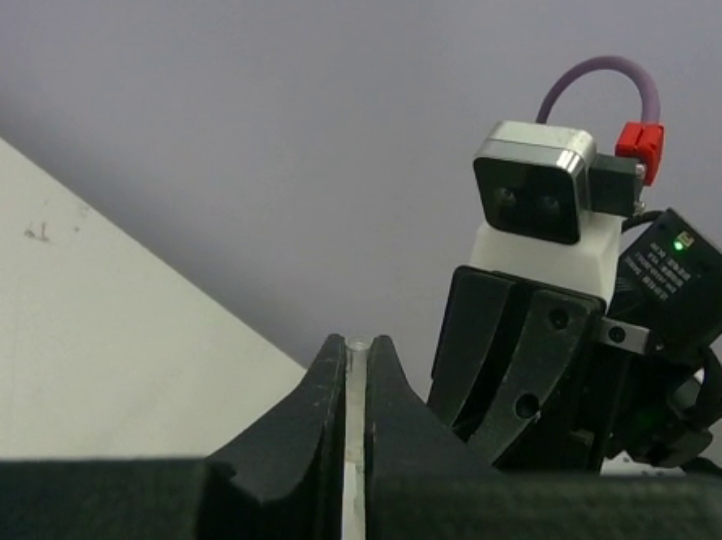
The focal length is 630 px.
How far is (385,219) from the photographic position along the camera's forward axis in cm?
71.9

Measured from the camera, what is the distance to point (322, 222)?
741 mm

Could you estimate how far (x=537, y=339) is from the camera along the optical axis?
0.222 metres

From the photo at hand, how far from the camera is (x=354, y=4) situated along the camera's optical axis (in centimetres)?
65.3

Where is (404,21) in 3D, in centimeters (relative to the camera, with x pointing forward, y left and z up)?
(64.5, -4.5, 25.3)

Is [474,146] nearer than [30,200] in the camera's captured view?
Yes

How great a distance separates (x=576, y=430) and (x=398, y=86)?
50.5 cm

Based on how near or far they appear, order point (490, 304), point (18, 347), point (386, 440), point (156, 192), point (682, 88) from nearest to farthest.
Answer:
point (386, 440) → point (490, 304) → point (18, 347) → point (682, 88) → point (156, 192)

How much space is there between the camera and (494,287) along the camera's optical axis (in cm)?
23.7

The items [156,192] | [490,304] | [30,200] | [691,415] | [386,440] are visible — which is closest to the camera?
[386,440]

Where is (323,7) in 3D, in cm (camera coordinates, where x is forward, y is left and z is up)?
(66.3, 3.9, 27.4)

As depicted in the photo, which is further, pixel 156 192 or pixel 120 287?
pixel 156 192

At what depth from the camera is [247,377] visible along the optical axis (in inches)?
27.00

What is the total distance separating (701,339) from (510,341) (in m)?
0.120

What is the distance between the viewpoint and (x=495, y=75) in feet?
2.085

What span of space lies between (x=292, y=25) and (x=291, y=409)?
0.641 m

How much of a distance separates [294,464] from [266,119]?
0.673m

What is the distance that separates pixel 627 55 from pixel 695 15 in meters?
0.066

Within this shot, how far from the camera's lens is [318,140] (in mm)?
711

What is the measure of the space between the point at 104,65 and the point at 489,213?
65.1cm

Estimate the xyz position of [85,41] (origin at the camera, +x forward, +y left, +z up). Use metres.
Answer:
(0.751, 0.322, 0.267)

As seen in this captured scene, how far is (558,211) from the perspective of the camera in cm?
23.0

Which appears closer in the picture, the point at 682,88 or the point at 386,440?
the point at 386,440
